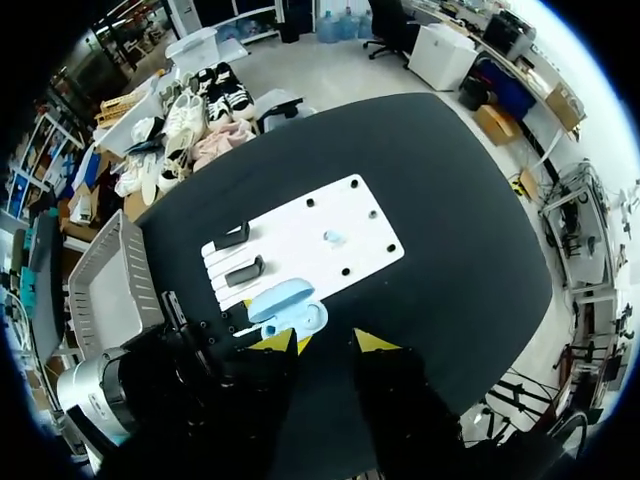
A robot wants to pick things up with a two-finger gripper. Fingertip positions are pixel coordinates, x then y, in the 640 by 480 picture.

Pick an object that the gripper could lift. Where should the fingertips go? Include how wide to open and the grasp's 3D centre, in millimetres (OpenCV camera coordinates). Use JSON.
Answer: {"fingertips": [[244, 261], [255, 287]], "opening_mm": 42, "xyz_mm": [-112, 35, 301]}

